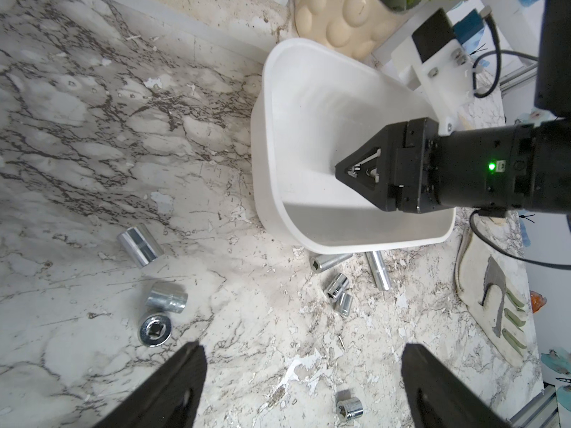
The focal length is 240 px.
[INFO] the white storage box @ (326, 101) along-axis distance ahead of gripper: 22.9 cm
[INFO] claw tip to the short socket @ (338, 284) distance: 15.8 cm
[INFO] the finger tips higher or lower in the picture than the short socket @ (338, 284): Lower
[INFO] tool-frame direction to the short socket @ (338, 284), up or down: Down
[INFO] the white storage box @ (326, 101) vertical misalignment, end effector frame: Up by 7.6 cm
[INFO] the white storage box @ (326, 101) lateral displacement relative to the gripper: Right by 2.7 cm
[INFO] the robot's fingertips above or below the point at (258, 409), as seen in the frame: Above
